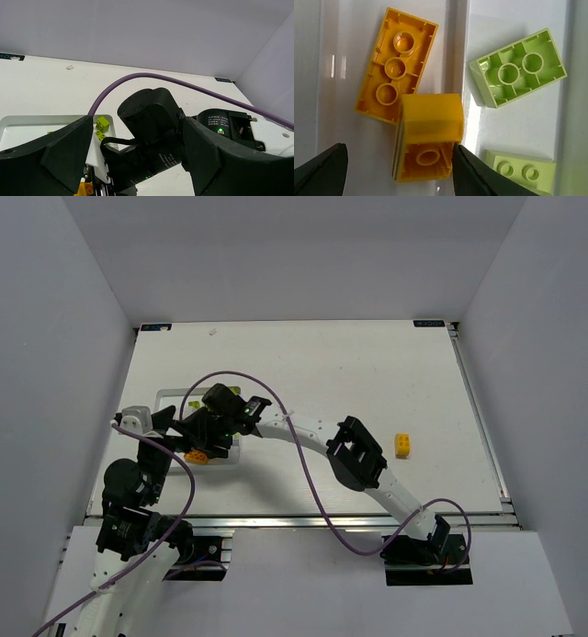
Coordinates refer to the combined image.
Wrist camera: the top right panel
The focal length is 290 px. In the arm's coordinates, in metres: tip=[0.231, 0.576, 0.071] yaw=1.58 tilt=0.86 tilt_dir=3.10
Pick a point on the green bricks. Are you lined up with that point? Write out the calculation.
Green bricks: pixel (518, 68)
Spot straight below the gripper: (399, 149)
Offset right in the image: about 0.072 m
Offset up in the image: about 0.046 m
Image right, in the arm's axes = (cos(yaw), sin(yaw)) = (cos(1.58), sin(1.58)) = (-0.009, 1.000)
Image up, in the arm's axes = (-sin(yaw), cos(yaw)) = (-1.000, -0.009)
Move = offset right * image right + offset up * image up = 0.072 * (-0.009, 1.000) + 0.046 * (-1.000, -0.009) = (-0.047, 0.072) m
Target = tip + move = (0.231, 0.576) + (-0.047, 0.072) = (0.184, 0.648) m
Length of the move = sqrt((-0.047)^2 + 0.072^2) = 0.086 m
Lined up (within 0.02 m)? 0.086 >= 0.02, so no
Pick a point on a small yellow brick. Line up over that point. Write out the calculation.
Small yellow brick: pixel (428, 136)
Spot straight below the gripper: (399, 149)
Offset right in the image: about 0.015 m
Offset up in the image: about 0.008 m
Image right, in the arm's axes = (cos(yaw), sin(yaw)) = (cos(1.58), sin(1.58)) = (-0.009, 1.000)
Image up, in the arm's axes = (-sin(yaw), cos(yaw)) = (-1.000, -0.009)
Move = offset right * image right + offset up * image up = 0.015 * (-0.009, 1.000) + 0.008 * (-1.000, -0.009) = (-0.008, 0.015) m
Target = tip + move = (0.231, 0.576) + (-0.008, 0.015) = (0.223, 0.591) m
Length of the move = sqrt((-0.008)^2 + 0.015^2) = 0.017 m
Lined up already (within 0.02 m)? 0.017 < 0.02, so yes
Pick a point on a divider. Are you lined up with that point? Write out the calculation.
Divider: pixel (460, 10)
Spot straight below the gripper: (399, 149)
Offset right in the image: about 0.040 m
Offset up in the image: about 0.086 m
Image right, in the arm's axes = (cos(yaw), sin(yaw)) = (cos(1.58), sin(1.58)) = (-0.009, 1.000)
Image up, in the arm's axes = (-sin(yaw), cos(yaw)) = (-1.000, -0.009)
Move = offset right * image right + offset up * image up = 0.040 * (-0.009, 1.000) + 0.086 * (-1.000, -0.009) = (-0.086, 0.039) m
Target = tip + move = (0.231, 0.576) + (-0.086, 0.039) = (0.145, 0.615) m
Length of the move = sqrt((-0.086)^2 + 0.039^2) = 0.094 m
Lined up (within 0.02 m)? 0.094 >= 0.02, so no
